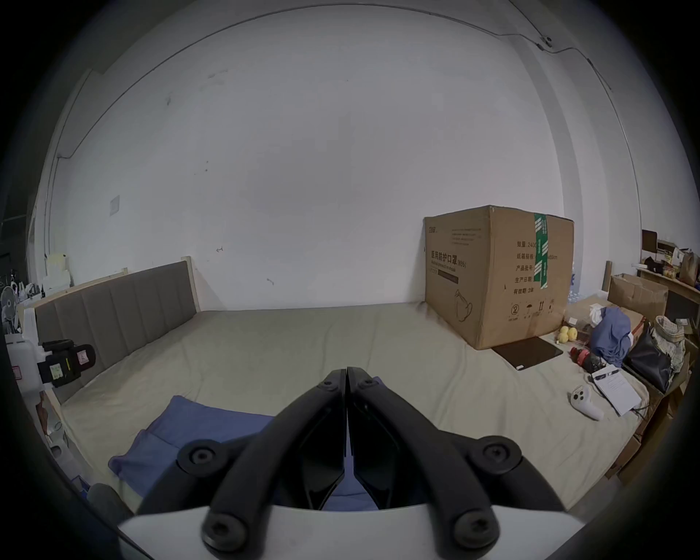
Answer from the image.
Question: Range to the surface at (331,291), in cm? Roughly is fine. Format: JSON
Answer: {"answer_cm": 119}

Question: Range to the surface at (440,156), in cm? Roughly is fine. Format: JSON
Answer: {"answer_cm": 102}

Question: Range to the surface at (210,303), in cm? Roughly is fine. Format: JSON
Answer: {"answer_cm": 119}

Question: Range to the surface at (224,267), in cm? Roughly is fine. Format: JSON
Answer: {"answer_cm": 114}

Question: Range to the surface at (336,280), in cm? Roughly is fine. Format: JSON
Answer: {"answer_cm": 118}

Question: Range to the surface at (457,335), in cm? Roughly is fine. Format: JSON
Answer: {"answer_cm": 74}

